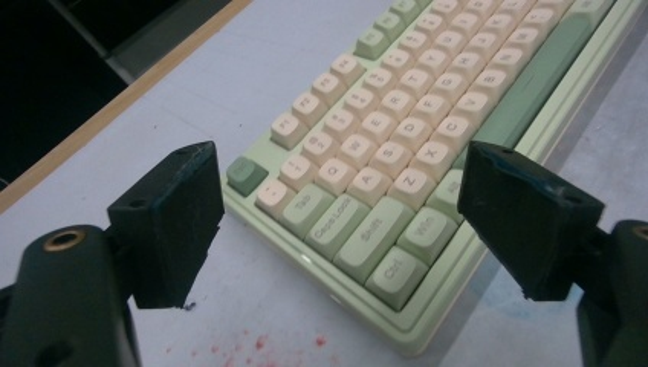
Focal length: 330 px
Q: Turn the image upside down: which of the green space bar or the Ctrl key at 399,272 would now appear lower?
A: the green space bar
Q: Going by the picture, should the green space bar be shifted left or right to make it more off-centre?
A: right
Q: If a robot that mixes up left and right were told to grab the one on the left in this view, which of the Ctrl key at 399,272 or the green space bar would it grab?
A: the green space bar
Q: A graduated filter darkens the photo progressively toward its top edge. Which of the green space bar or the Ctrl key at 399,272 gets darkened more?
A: the green space bar
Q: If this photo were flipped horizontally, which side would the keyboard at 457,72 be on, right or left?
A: left
